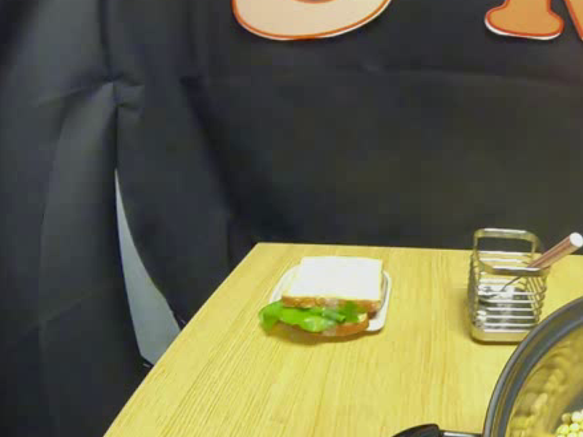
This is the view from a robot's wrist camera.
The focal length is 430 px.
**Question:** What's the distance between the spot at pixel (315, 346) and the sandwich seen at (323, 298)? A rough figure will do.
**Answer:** 6 cm

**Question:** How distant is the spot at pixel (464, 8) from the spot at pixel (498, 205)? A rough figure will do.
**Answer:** 38 cm

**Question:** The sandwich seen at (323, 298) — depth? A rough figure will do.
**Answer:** 44 cm

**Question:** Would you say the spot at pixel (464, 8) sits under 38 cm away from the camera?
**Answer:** Nope

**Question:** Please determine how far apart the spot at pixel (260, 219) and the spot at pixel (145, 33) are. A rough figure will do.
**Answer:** 48 cm

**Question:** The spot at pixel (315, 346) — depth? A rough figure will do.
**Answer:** 43 cm

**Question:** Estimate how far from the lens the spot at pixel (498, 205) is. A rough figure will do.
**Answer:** 65 cm

